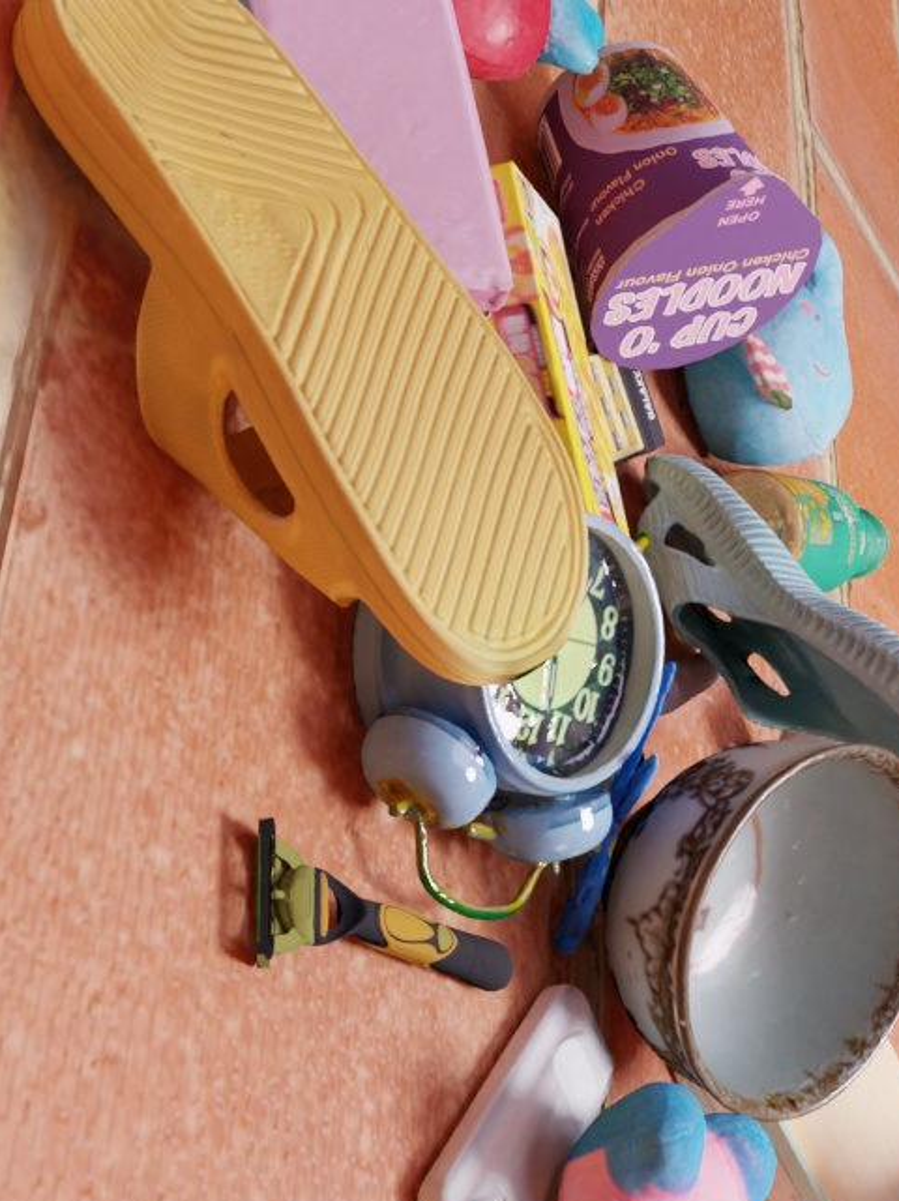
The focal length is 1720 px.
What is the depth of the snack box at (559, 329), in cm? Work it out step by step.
Edges: (508, 163), (590, 512)
Actual size ≈ 14.9 cm
Apparent size = √((590 − 508)² + (512 − 163)²) = 359 px
Distance from the camera = focal length × actual size ÷ apparent size = 1720 × 14.9 ÷ 359 = 71.4 cm
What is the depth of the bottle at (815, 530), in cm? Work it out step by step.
Edges: (734, 468), (838, 588)
Actual size ≈ 9.3 cm
Apparent size = √((838 − 734)² + (588 − 468)²) = 159 px
Distance from the camera = focal length × actual size ÷ apparent size = 1720 × 9.3 ÷ 159 = 100.6 cm
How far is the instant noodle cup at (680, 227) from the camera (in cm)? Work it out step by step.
Edges: (556, 80), (770, 321)
Actual size ≈ 15.7 cm
Apparent size = √((770 − 556)² + (321 − 80)²) = 322 px
Distance from the camera = focal length × actual size ÷ apparent size = 1720 × 15.7 ÷ 322 = 83.9 cm
